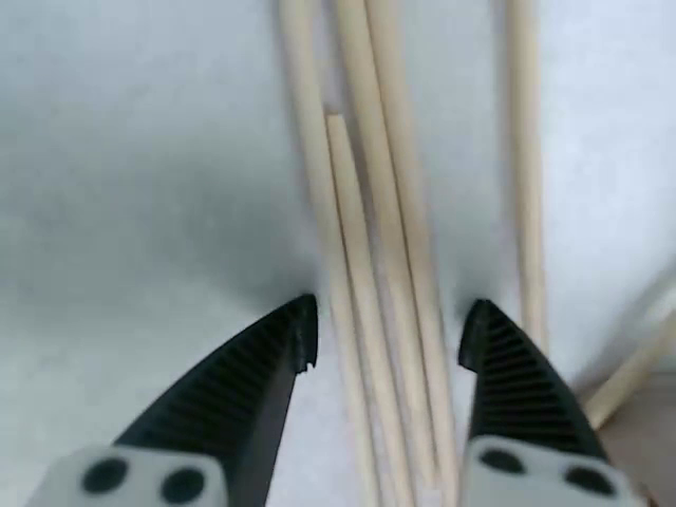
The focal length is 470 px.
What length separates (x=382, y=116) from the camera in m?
0.10

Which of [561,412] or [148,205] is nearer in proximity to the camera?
[561,412]

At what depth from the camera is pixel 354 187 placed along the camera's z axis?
0.352 feet

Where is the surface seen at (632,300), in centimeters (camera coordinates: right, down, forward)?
(7.4, 1.2, 12.4)

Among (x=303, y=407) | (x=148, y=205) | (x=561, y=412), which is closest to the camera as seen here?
(x=561, y=412)

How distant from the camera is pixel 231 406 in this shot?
0.300 feet

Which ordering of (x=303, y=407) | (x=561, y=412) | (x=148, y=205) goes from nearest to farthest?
(x=561, y=412), (x=148, y=205), (x=303, y=407)

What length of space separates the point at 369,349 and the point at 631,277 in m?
0.07

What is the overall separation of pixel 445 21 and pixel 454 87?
1.3 cm

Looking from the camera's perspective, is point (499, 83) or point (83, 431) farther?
point (83, 431)

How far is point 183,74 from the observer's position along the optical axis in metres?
0.10

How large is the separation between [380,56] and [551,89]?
0.127 feet

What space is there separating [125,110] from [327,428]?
0.306 ft

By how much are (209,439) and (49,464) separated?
0.08m

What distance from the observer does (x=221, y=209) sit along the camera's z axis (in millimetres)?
108

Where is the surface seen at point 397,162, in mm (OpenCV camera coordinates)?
(11, -21, 107)

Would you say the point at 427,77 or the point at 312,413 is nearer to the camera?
the point at 427,77

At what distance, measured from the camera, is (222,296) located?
0.377 ft

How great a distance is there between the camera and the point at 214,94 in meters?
0.10

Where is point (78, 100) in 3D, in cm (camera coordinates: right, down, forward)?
(-5.5, -3.1, 9.8)

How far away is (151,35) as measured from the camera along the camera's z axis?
9.5 cm

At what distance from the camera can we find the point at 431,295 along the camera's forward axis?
0.391ft

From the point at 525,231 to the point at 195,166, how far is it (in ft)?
0.26
